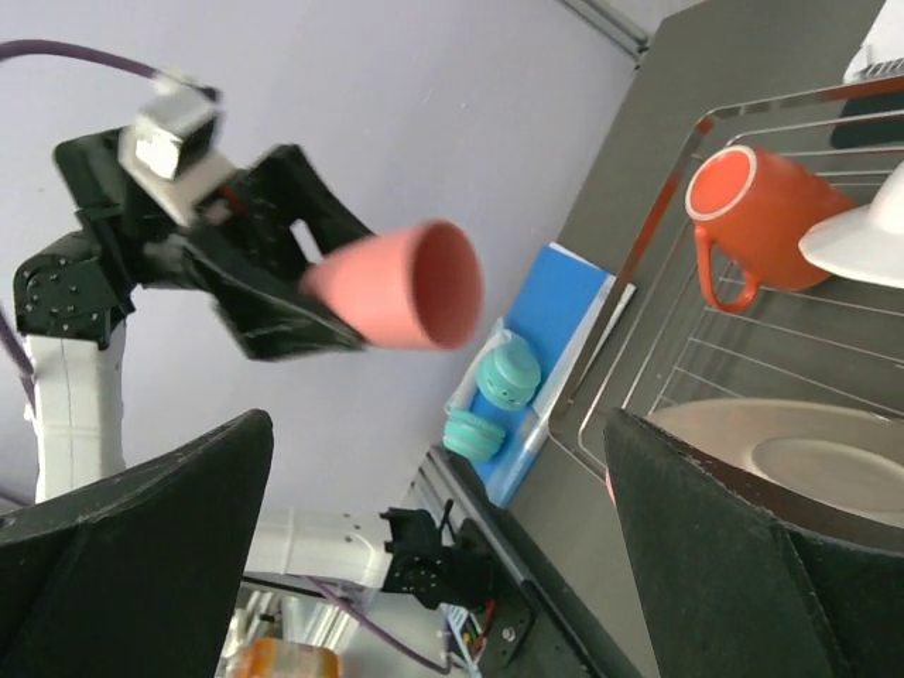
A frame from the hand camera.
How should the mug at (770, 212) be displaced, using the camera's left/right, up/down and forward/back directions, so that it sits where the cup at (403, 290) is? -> 24.2 cm left, 6.0 cm down, 6.8 cm back
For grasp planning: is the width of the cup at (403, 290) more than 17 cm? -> no
